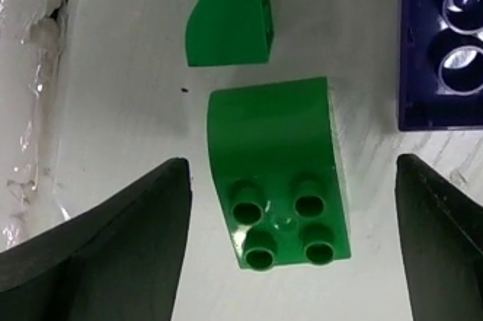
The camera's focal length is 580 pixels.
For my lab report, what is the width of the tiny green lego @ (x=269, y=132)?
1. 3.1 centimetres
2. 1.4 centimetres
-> 1
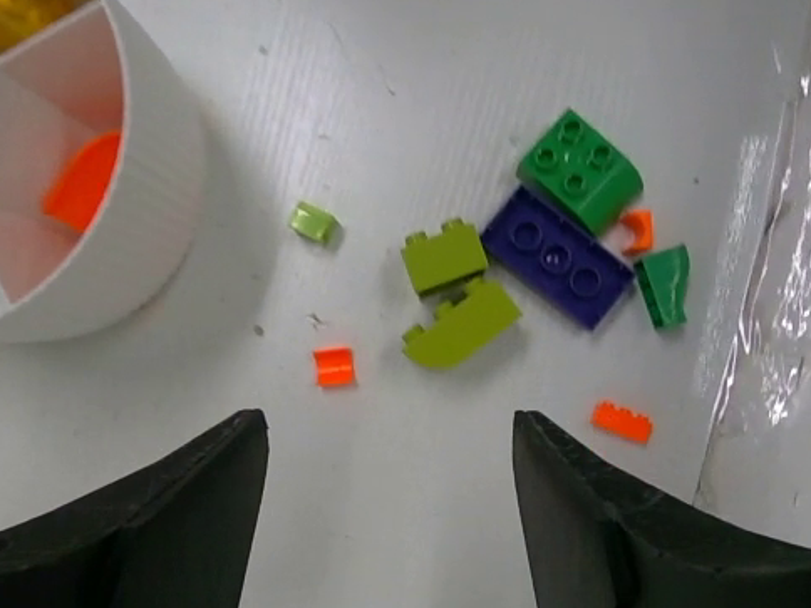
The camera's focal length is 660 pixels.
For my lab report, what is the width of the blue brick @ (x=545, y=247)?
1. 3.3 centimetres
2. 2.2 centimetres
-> 1
